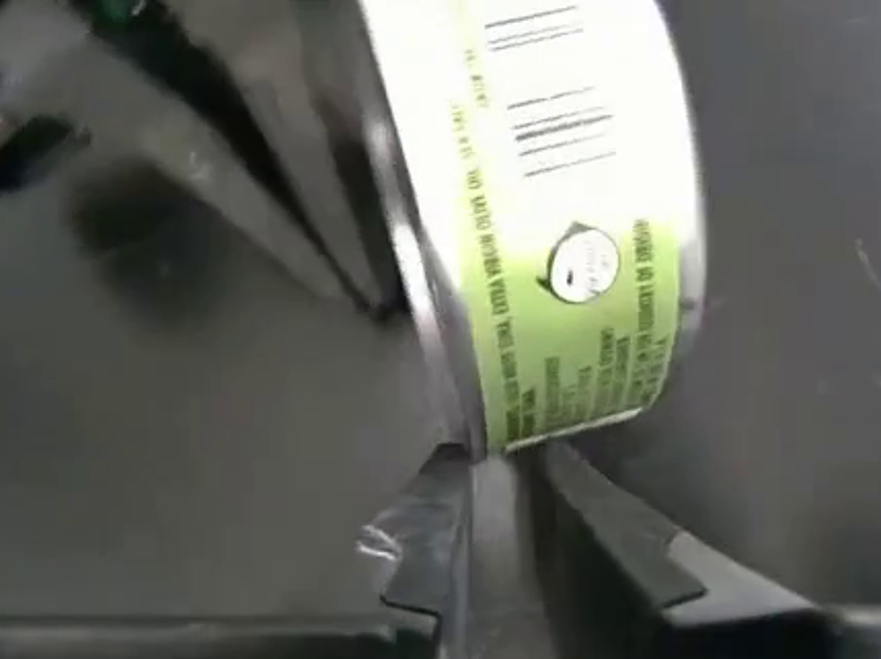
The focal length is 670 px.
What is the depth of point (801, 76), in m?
0.143
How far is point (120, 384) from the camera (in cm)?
17.5
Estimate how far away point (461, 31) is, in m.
0.068
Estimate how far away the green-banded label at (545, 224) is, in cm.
7.6
